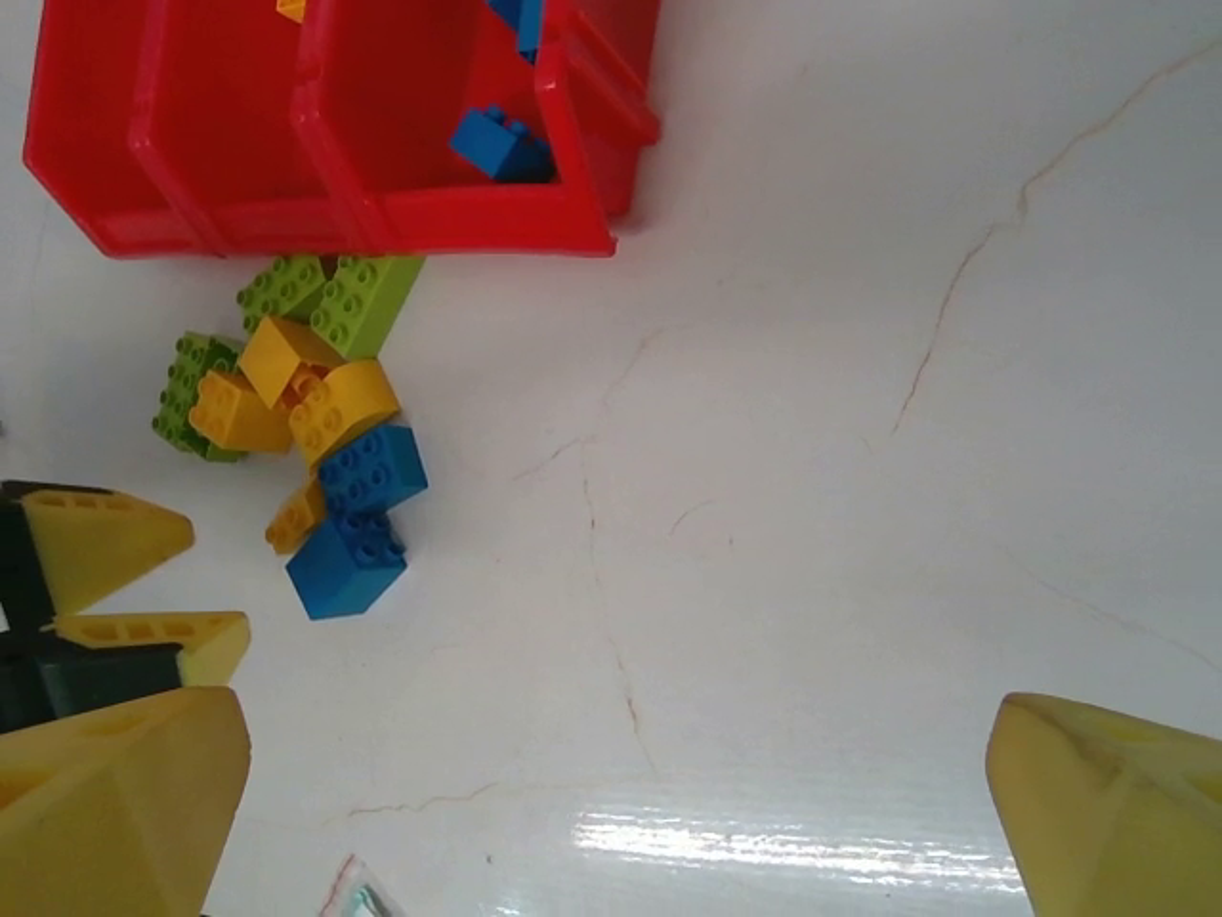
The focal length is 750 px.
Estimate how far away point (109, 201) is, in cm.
44.7
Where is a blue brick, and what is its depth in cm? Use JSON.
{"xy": [350, 558], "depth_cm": 33.3}
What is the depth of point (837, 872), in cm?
25.3
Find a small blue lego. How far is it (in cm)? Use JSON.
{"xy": [499, 148], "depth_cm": 30.4}
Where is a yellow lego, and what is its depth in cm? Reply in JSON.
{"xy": [231, 415], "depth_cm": 37.2}
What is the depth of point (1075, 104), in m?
0.233
